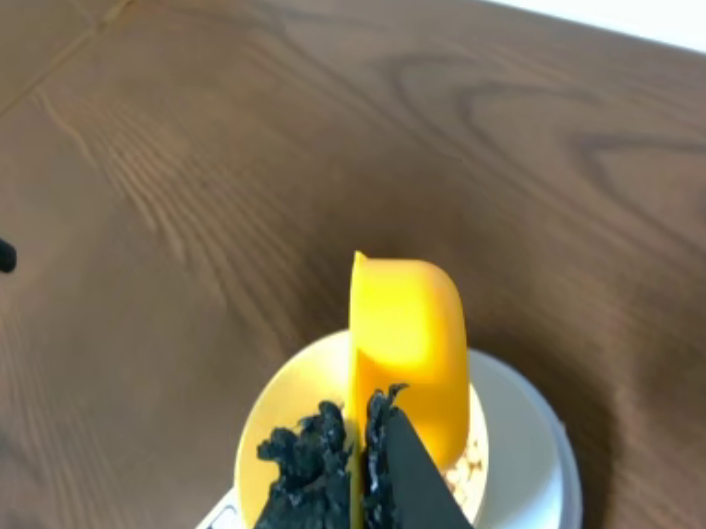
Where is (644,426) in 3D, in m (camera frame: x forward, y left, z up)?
(0.301, -0.144, -0.080)

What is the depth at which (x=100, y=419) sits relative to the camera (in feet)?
1.455

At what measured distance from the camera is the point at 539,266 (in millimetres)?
371

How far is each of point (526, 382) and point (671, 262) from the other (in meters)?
0.114

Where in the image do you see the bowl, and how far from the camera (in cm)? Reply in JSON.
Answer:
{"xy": [297, 387], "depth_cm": 30.6}

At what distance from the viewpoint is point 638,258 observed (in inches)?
13.71

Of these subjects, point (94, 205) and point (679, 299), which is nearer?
point (679, 299)

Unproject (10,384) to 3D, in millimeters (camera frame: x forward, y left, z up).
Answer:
(504, 293, -102)

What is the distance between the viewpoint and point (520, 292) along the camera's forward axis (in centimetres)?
36.7

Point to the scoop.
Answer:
(411, 334)

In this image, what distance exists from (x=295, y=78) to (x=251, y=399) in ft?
1.075

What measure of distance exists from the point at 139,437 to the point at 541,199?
32.1cm

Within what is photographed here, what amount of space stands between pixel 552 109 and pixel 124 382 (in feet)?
1.239

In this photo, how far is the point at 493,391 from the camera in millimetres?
299

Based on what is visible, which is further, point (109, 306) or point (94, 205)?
point (94, 205)

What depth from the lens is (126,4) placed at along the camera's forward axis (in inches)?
33.30

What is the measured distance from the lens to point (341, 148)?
499 mm

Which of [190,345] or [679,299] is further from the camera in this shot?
[190,345]

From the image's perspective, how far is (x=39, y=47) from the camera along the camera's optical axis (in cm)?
80.4
